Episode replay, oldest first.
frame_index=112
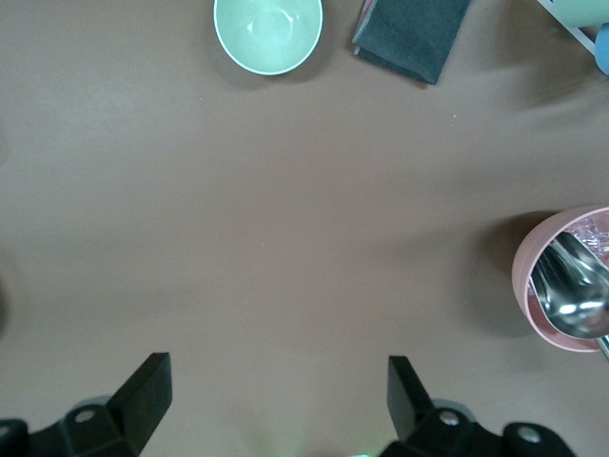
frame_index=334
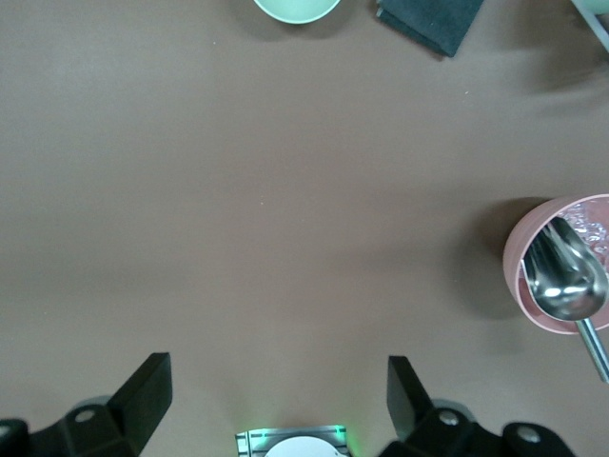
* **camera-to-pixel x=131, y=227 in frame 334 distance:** 52 cm
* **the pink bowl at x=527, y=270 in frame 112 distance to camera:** 46 cm
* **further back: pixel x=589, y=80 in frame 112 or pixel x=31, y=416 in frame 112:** pixel x=31, y=416 in frame 112
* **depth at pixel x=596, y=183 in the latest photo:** 53 cm
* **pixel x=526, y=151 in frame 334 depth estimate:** 51 cm
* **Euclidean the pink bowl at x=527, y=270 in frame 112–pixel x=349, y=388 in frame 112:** 32 cm
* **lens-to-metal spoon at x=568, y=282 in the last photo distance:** 49 cm
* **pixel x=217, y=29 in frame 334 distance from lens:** 45 cm
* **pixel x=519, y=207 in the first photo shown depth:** 52 cm
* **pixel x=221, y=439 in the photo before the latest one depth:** 62 cm
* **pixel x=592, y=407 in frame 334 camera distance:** 65 cm
